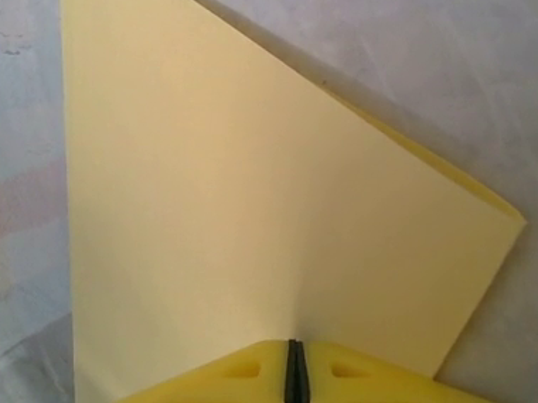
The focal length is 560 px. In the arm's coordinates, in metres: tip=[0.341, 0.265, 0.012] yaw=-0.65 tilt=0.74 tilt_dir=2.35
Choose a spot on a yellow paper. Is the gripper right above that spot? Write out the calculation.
Yellow paper: pixel (247, 209)
Spot straight below the gripper: (304, 363)
Error right in the picture ≈ -0.012 m
Error up in the picture ≈ 0.025 m
Picture right, in the arm's axes = (cos(yaw), sin(yaw)) = (cos(-0.65), sin(-0.65)) = (0.796, -0.605)
Picture up, in the arm's axes = (-sin(yaw), cos(yaw)) = (0.605, 0.796)
Move = error right × picture right + error up × picture up = -0.012 × (0.796, -0.605) + 0.025 × (0.605, 0.796) = (0.006, 0.027) m
Target = tip + move = (0.341, 0.265) + (0.006, 0.027) = (0.347, 0.292) m
Length of the move = √(0.006² + 0.027²) = 0.028 m
Lined up (within 0.02 m)? 0.028 ≥ 0.02, so no
